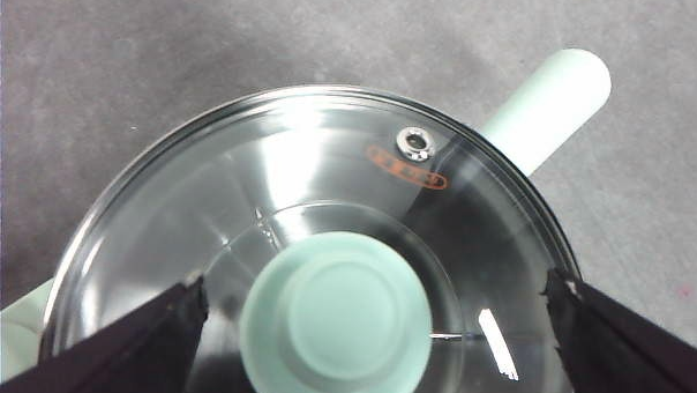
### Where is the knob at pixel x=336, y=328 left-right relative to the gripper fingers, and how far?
1.1 cm to the left

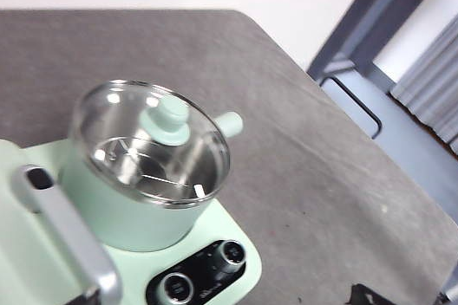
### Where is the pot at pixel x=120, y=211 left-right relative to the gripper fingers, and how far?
9.6 cm to the left

